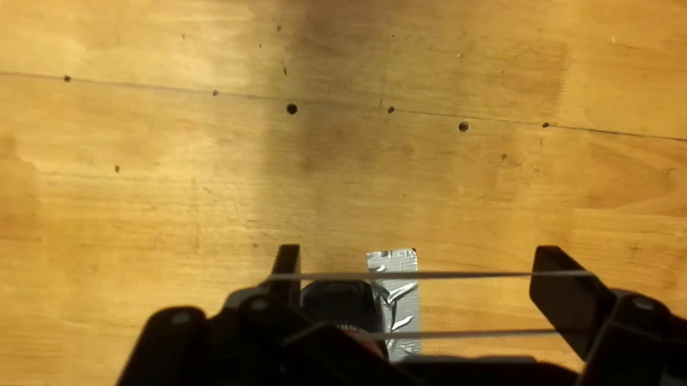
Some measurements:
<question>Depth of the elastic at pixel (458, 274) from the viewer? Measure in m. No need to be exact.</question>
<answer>Roughly 0.43m.</answer>
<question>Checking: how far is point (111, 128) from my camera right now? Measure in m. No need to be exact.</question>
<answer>It's about 0.38m away.</answer>
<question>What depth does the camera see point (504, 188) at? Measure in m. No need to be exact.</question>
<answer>The depth is 0.42m.</answer>
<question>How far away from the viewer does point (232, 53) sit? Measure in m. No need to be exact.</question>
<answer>Maybe 0.38m.</answer>
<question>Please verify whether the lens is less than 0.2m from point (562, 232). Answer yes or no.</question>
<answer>No.</answer>
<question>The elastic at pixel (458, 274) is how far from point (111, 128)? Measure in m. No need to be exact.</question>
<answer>My estimate is 0.35m.</answer>
